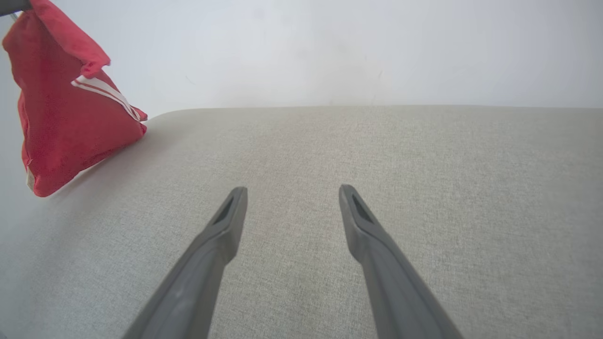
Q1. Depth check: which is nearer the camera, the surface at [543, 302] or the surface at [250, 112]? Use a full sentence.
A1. In the comparison between the surface at [543, 302] and the surface at [250, 112], the closer to the camera is the surface at [543, 302].

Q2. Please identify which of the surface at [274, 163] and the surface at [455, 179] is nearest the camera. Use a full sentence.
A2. Checking the surface at [274, 163] against the surface at [455, 179], the one with less depth is the surface at [455, 179].

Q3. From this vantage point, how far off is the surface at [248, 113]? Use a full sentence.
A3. Seen from the camera, the surface at [248, 113] lies at a depth of 48.3 centimetres.

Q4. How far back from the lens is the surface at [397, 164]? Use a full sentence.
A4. Measured from the camera, the surface at [397, 164] is 27.0 centimetres away.

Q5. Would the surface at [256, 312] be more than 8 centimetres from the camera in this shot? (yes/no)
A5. yes

